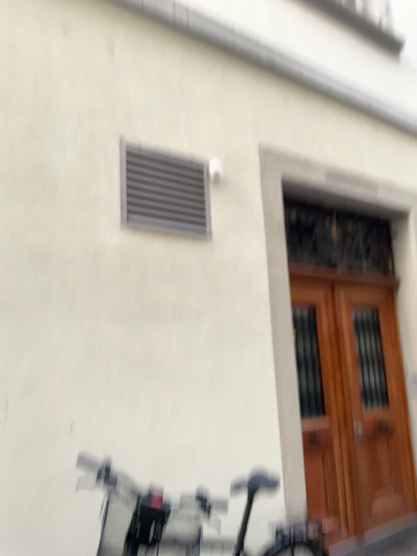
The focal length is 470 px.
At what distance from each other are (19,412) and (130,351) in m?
0.59

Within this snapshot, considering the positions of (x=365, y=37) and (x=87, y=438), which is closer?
(x=87, y=438)

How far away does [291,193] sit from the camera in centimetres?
368

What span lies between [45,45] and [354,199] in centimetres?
265

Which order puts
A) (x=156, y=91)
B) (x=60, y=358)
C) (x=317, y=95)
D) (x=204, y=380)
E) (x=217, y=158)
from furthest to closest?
(x=317, y=95), (x=217, y=158), (x=156, y=91), (x=204, y=380), (x=60, y=358)

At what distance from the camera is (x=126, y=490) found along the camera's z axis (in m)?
2.24

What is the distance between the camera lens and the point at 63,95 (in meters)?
2.44

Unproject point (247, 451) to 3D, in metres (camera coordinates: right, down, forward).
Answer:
(0.22, 1.02, 2.74)

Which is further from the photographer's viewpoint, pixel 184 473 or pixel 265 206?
pixel 265 206

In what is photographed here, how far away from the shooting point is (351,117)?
159 inches

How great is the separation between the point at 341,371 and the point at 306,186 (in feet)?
4.90

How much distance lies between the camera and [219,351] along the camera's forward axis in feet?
9.00

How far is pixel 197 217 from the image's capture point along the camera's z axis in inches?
113

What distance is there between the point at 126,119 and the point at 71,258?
2.93ft

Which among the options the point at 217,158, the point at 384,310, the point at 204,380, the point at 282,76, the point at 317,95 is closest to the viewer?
the point at 204,380

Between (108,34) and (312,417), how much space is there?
9.57ft

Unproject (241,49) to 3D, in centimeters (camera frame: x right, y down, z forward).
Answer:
(22, -157, 327)

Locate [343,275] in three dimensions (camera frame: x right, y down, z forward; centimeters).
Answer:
(113, 0, 396)

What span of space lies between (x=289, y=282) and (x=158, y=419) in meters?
1.60

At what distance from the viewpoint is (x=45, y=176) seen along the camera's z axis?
2307 millimetres

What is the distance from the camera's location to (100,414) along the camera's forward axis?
2.25 meters

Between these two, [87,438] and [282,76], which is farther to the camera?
[282,76]

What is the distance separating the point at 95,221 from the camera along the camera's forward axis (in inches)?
95.5
